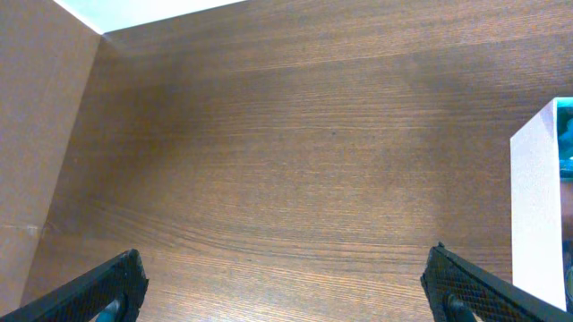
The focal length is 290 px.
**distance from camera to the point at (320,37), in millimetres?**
430 millimetres.

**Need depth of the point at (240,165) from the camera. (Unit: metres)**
0.418 metres.

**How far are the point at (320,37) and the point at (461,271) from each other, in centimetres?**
41.4 centimetres.

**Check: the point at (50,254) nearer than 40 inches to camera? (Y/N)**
Y.

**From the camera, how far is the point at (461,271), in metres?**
0.076 metres.

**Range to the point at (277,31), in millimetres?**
462 millimetres.

